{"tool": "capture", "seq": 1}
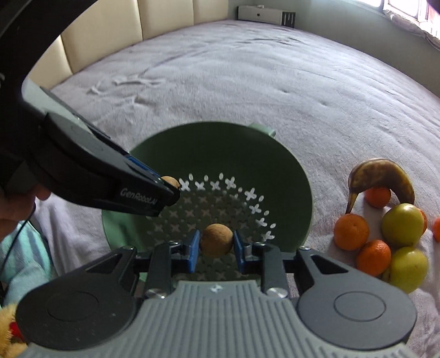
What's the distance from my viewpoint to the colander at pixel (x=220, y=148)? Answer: 259 mm
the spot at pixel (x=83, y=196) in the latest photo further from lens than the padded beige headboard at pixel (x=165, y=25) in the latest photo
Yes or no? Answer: no
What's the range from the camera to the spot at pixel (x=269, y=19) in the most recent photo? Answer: 1411 mm
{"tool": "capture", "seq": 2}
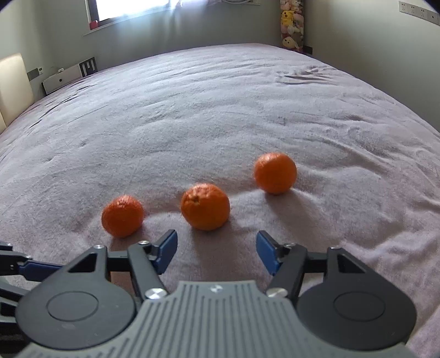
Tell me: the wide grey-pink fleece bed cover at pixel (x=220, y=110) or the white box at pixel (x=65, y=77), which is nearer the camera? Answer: the wide grey-pink fleece bed cover
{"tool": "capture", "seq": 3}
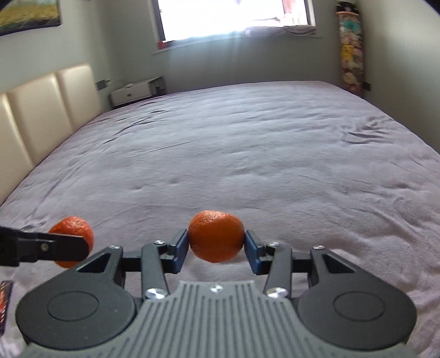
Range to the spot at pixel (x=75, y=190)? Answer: 564 mm
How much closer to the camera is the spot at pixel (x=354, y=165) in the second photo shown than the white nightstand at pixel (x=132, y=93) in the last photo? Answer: 1542 mm
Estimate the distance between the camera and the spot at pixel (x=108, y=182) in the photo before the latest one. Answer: 262 mm
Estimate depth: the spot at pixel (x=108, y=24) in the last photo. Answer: 1577 mm
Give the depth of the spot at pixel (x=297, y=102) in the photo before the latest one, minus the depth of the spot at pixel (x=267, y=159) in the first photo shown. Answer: 161 mm
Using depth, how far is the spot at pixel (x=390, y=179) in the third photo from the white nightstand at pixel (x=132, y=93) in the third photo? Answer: 2104 mm
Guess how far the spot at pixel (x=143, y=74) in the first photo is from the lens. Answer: 556 mm
